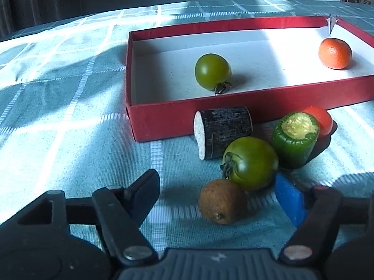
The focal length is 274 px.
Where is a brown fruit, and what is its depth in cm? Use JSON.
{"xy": [222, 200], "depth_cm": 13.6}
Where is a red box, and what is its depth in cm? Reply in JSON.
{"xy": [189, 116], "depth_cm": 20.1}
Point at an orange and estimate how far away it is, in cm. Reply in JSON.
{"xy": [334, 52], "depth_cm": 30.1}
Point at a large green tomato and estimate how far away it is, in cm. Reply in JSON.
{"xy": [251, 163], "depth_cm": 15.5}
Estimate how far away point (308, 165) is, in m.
0.187
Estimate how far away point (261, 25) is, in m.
0.380
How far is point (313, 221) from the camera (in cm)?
7.5
